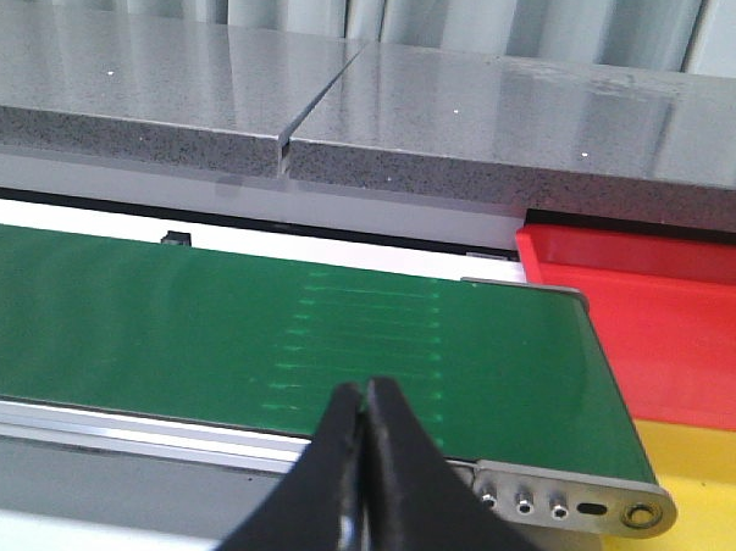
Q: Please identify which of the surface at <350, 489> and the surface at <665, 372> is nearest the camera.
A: The surface at <350, 489>
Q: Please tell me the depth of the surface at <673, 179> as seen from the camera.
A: 49.8cm
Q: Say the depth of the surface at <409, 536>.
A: 6.7cm
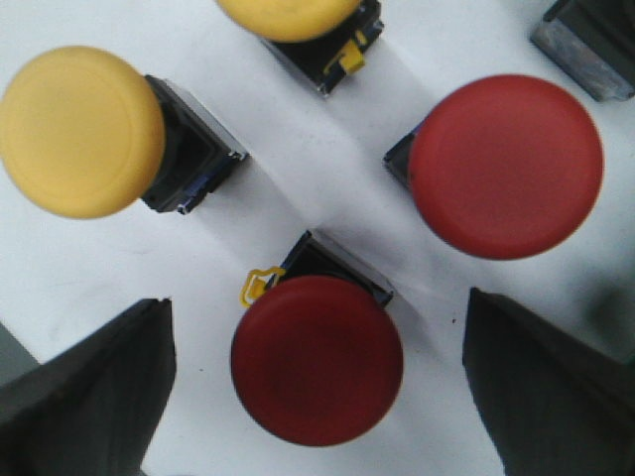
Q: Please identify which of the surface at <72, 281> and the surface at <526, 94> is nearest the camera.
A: The surface at <526, 94>
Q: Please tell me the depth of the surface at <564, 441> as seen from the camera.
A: 7.5cm
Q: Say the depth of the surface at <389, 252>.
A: 17.9cm
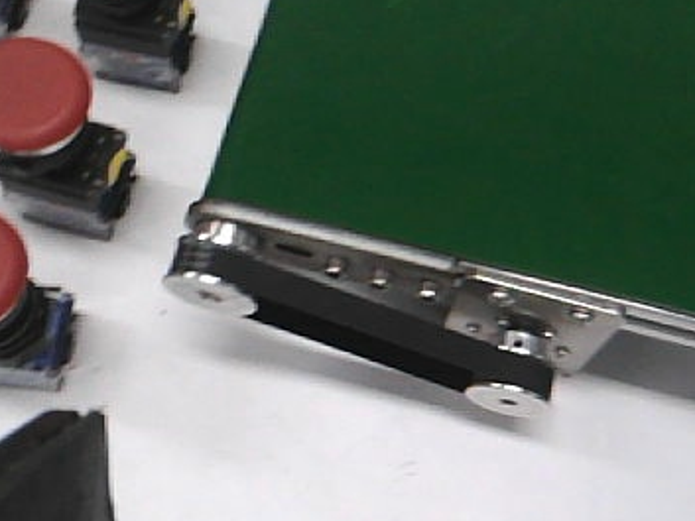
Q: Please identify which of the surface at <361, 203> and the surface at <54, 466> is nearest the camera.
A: The surface at <54, 466>
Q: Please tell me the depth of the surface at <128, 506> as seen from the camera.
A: 32.7cm
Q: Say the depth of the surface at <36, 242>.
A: 36.1cm
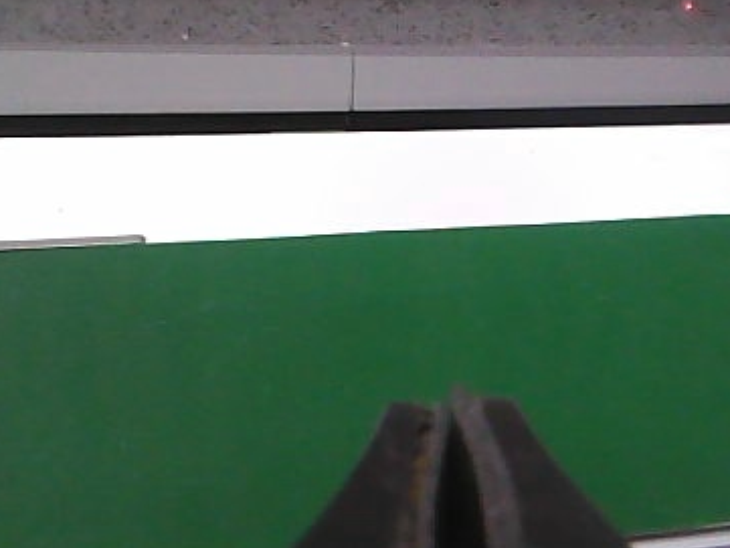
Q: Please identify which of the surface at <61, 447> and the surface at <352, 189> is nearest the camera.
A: The surface at <61, 447>
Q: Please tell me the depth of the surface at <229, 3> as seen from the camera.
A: 52.5cm
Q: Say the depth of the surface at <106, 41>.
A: 53.5cm
